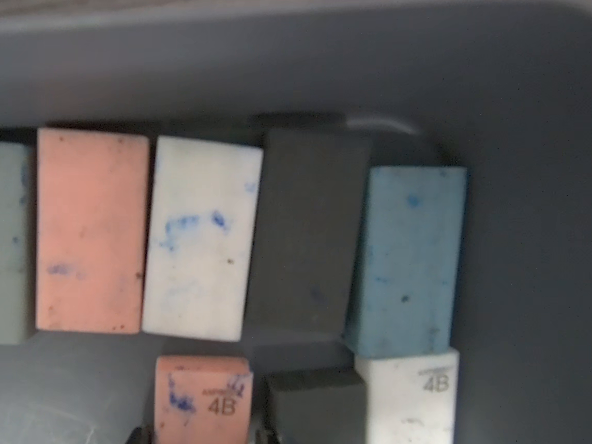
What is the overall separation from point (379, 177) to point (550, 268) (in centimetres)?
3.7

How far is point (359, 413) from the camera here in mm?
95

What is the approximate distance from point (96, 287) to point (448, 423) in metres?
0.096

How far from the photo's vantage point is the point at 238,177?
0.260ft

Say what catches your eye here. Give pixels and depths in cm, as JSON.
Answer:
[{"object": "dark grey eraser", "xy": [317, 416], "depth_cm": 9.1}, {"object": "white eraser", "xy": [408, 432], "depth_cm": 9.9}]

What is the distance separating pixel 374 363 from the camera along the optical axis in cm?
9.5

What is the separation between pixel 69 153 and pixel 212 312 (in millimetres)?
47

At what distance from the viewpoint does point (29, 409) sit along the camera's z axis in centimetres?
7.8

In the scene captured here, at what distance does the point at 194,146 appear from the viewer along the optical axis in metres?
0.076

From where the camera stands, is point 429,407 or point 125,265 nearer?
point 125,265

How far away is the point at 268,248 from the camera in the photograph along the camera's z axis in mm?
83

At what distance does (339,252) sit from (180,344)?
4.7cm

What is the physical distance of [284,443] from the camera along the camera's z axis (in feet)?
0.285

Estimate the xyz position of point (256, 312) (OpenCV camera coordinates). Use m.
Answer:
(-0.010, 0.021, 0.083)

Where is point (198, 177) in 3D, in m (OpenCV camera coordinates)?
(-0.022, -0.010, 0.077)

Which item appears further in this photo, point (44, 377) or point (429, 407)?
point (429, 407)

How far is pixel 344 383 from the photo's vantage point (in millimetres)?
94

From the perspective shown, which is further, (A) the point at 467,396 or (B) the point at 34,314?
(A) the point at 467,396
